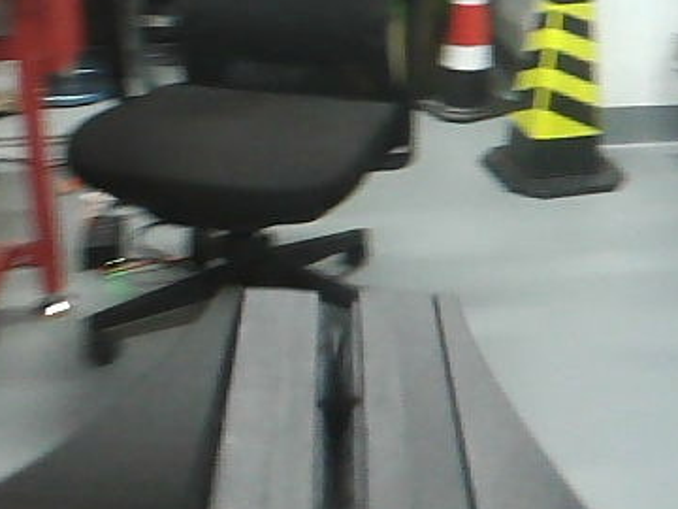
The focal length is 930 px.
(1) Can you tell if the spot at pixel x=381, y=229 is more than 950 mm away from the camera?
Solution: yes
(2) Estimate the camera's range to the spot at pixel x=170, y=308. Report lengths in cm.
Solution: 169.5 cm
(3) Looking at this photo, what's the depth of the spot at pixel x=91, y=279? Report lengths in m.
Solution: 1.953 m
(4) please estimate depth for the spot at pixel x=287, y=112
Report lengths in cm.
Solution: 156.8 cm
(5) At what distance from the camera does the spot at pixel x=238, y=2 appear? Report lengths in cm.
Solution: 169.0 cm
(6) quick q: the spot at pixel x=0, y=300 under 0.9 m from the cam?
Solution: no
